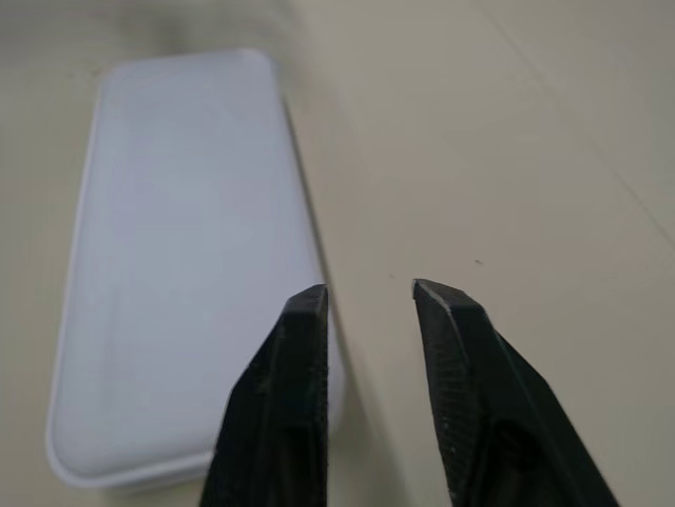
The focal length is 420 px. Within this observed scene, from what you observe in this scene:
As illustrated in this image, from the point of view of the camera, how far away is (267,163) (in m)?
0.189

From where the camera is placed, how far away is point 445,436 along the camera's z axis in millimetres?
73

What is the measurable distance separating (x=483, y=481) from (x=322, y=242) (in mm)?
127

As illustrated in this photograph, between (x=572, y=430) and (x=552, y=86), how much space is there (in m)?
0.274

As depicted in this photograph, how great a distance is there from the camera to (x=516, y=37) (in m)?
0.297

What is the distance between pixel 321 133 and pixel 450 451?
182 millimetres

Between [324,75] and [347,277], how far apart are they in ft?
0.475

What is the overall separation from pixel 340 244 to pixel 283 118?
80 millimetres

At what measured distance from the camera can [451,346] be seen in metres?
0.071

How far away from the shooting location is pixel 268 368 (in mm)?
69

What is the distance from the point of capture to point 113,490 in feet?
0.389

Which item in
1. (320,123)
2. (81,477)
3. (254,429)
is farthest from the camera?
(320,123)

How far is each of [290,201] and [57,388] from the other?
0.351 ft

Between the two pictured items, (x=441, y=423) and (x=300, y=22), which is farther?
(x=300, y=22)

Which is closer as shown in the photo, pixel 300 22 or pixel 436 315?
pixel 436 315

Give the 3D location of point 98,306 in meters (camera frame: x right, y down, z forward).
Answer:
(-0.080, 0.018, 0.141)

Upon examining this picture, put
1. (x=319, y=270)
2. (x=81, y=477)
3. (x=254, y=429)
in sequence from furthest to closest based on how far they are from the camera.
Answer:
(x=319, y=270)
(x=81, y=477)
(x=254, y=429)

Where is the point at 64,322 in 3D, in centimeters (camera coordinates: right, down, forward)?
(-9.3, 2.3, 14.2)

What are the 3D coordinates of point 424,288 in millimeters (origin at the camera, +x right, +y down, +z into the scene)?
(20, 7, 89)

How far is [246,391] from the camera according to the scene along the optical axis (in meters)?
0.066

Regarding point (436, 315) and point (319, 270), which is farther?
point (319, 270)

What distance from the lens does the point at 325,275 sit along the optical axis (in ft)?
0.557

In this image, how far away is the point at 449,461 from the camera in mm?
71
